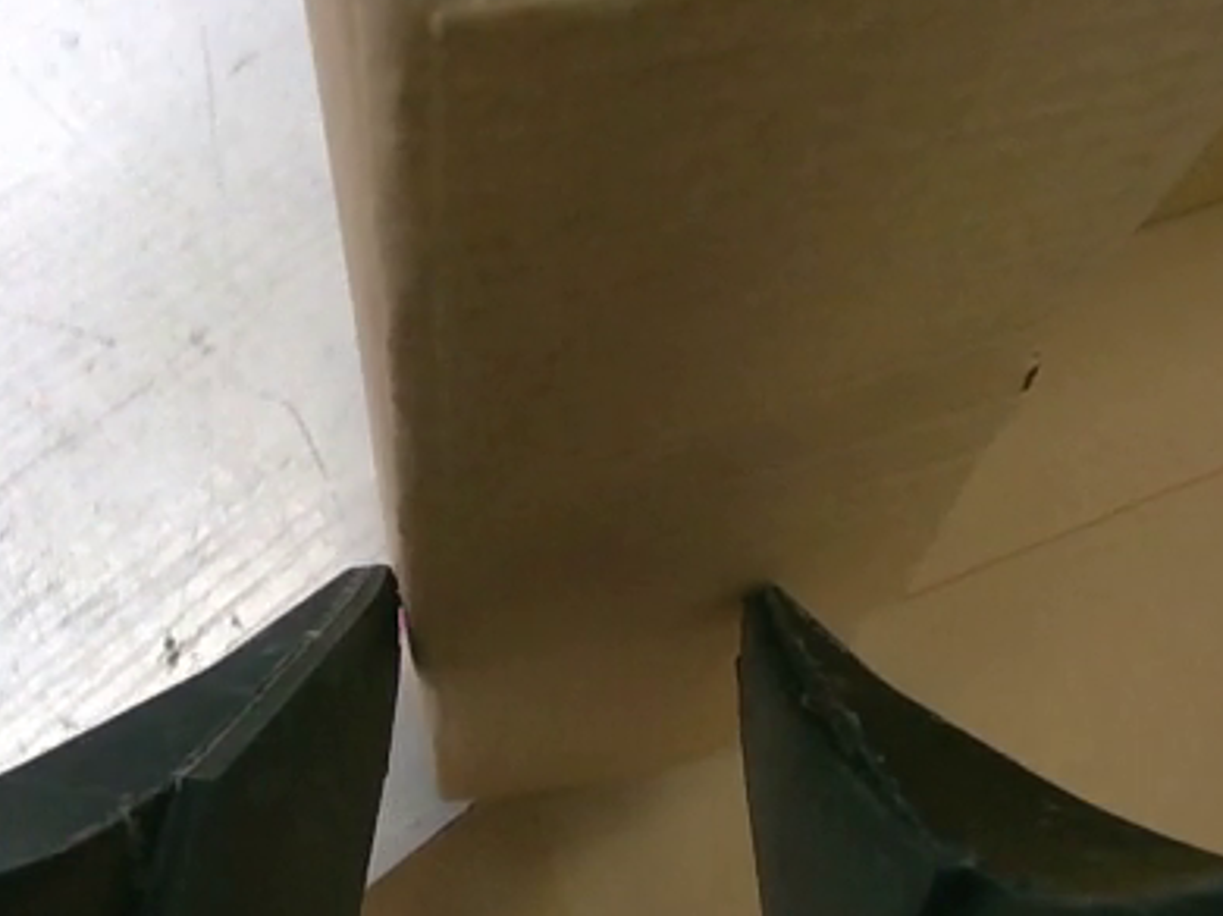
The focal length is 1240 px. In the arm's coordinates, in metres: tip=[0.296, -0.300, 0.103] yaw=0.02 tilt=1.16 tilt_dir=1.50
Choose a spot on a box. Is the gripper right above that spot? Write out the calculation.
Box: at (976, 170)
Where the gripper would land: (563, 607)
Gap right in the picture ~ 0.013 m
Gap up in the picture ~ 0.019 m
Picture right, in the arm's axes = (cos(yaw), sin(yaw)) = (cos(0.02), sin(0.02)) = (1.000, 0.020)
Picture up, in the arm's axes = (-sin(yaw), cos(yaw)) = (-0.020, 1.000)
Move = gap right * picture right + gap up * picture up = 0.013 * (1.000, 0.020) + 0.019 * (-0.020, 1.000) = (0.013, 0.019) m
Goal = tip + move = (0.296, -0.300) + (0.013, 0.019) = (0.309, -0.281) m
Length of the move = sqrt(0.013**2 + 0.019**2) = 0.023 m
Lined up (within 0.02 m)? 0.023 >= 0.02, so no
